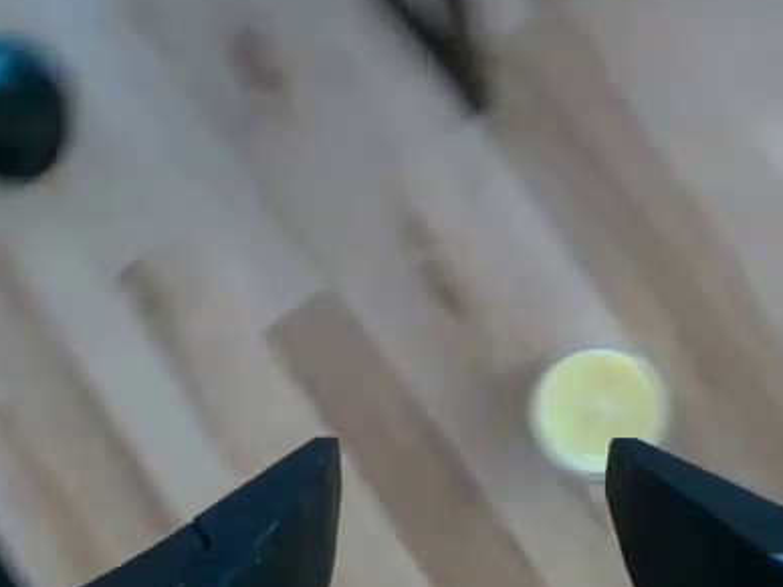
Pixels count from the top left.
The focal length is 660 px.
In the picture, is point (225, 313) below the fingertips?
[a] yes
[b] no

b

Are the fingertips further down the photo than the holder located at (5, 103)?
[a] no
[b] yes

b

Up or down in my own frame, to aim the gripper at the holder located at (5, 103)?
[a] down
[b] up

b

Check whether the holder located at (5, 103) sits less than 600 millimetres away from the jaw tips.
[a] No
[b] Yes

b

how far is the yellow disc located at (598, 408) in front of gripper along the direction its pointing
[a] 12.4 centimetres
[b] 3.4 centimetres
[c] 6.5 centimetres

a

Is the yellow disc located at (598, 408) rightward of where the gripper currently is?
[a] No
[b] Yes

b

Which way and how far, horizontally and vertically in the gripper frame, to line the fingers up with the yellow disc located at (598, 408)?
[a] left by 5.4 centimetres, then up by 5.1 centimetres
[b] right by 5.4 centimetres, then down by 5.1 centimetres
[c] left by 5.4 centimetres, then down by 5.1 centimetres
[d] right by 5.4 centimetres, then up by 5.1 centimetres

b

